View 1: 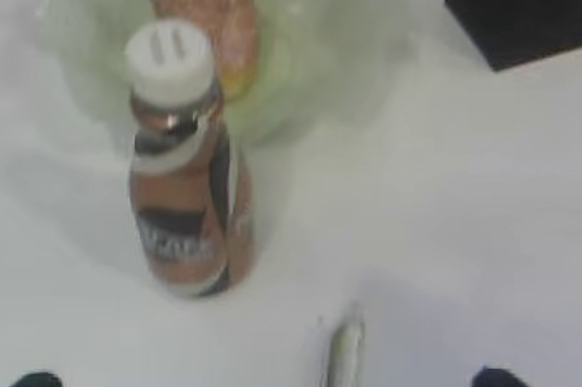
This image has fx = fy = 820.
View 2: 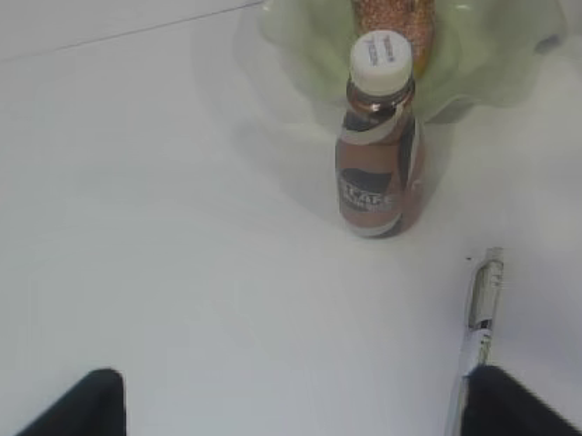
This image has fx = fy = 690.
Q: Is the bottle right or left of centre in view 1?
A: left
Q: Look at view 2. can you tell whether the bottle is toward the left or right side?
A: right
